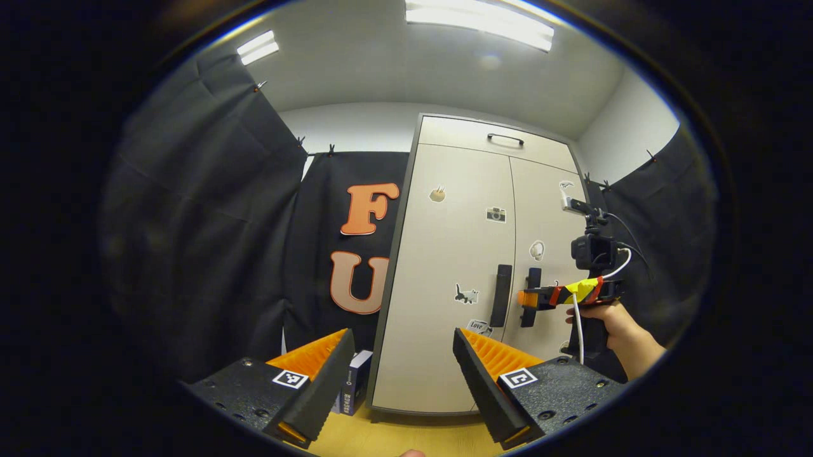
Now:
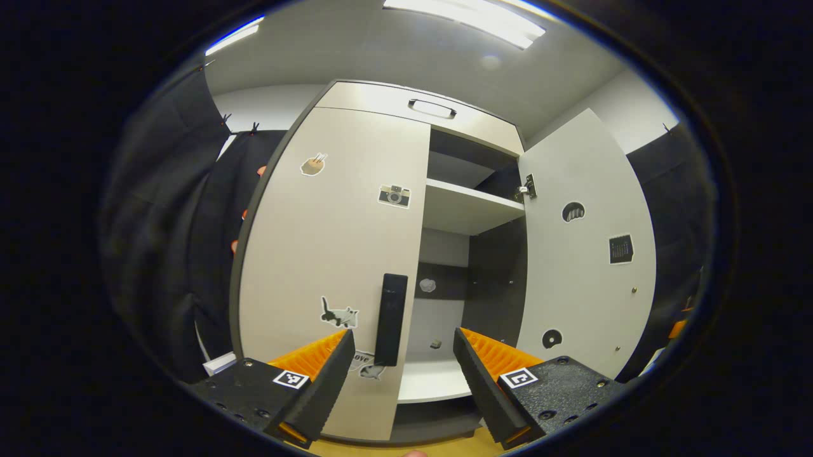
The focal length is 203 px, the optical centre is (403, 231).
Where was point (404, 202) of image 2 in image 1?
[502, 218]
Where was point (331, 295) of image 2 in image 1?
[461, 284]
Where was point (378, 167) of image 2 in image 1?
[481, 194]
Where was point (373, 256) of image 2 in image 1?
[486, 260]
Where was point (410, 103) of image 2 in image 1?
[489, 137]
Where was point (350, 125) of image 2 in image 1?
[453, 161]
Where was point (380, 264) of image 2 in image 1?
[492, 265]
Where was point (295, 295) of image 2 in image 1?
[437, 286]
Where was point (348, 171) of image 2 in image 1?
[463, 199]
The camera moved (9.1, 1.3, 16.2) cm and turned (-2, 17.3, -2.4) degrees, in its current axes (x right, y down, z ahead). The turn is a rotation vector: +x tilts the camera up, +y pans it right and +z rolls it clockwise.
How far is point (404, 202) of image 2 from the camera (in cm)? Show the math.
Same point in image 1: (502, 218)
Lens distortion: too large to triangulate
Depth ~ 31.3 cm
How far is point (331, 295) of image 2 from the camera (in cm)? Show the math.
Same point in image 1: (461, 284)
Lens distortion: too large to triangulate
Depth ~ 25.2 cm
